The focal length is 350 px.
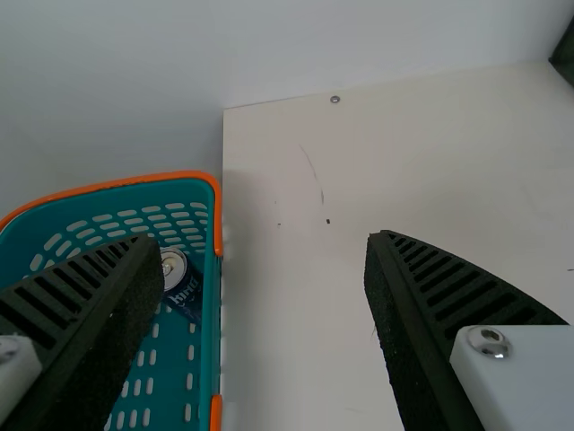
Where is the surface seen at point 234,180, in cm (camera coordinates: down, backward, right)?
(-3.8, -46.2, -6.9)

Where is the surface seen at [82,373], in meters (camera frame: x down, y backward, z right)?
(0.033, -0.069, -0.041)

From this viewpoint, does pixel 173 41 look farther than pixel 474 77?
No

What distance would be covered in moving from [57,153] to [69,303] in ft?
1.966

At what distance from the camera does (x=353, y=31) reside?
44.9cm

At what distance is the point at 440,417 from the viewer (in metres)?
0.062

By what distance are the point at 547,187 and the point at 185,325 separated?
1.650ft

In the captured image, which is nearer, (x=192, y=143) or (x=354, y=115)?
(x=354, y=115)

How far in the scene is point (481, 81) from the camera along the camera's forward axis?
1.629 ft

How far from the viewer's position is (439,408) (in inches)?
2.44

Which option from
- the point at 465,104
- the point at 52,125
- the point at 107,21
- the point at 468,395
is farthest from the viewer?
the point at 52,125

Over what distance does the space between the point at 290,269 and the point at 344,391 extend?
13.1cm

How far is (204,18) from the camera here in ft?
1.374

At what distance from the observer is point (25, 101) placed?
490 millimetres

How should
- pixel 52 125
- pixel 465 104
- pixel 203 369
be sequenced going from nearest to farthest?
pixel 203 369, pixel 465 104, pixel 52 125

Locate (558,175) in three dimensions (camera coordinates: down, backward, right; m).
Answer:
(-0.040, -0.404, 0.316)

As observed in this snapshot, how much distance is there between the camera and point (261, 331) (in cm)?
35.7

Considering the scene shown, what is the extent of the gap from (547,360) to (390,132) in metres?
0.438

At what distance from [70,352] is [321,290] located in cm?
31.6

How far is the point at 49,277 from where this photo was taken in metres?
0.087

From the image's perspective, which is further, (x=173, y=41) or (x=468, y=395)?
(x=173, y=41)

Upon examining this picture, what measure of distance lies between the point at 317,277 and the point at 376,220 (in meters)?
0.097

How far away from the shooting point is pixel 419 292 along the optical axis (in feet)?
0.288
